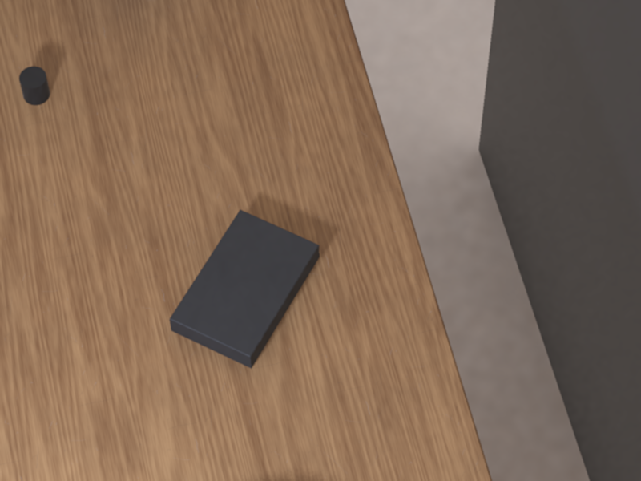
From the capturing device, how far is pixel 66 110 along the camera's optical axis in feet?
6.674

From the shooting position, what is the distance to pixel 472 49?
3.183 m

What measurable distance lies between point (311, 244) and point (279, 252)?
1.30 inches

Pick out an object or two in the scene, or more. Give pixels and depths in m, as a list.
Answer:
- cap (34, 85): 2.013 m

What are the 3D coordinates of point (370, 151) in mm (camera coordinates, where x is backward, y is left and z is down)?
(-2004, -52, -92)

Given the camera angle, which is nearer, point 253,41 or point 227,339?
point 227,339

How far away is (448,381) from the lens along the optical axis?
1.867 meters

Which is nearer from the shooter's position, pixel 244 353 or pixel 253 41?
pixel 244 353

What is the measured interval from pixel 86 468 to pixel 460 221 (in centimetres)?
129.1

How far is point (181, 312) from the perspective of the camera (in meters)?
1.879

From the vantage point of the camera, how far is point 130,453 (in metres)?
1.830

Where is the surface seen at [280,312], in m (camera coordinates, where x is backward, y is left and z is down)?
(-1.889, 0.039, 0.070)

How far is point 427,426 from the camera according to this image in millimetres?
1842

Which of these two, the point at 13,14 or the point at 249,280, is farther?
the point at 13,14

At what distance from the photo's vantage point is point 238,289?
6.207 feet

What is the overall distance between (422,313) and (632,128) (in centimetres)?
44.3

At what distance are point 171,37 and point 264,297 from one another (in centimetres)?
35.3

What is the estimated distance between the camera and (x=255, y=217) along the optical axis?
1.934 m
